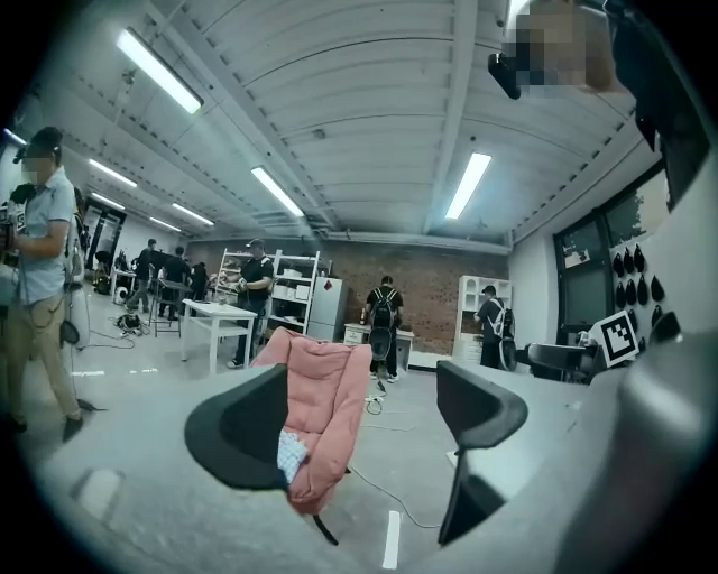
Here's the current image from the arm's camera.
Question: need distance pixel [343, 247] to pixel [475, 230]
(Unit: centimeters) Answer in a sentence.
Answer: The distance from pixel [343, 247] to pixel [475, 230] is 272.3 centimeters.

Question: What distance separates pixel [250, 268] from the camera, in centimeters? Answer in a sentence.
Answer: Along the camera's viewing axis, pixel [250, 268] is 202.9 centimeters out.

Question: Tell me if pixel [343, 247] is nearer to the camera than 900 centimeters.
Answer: Yes.

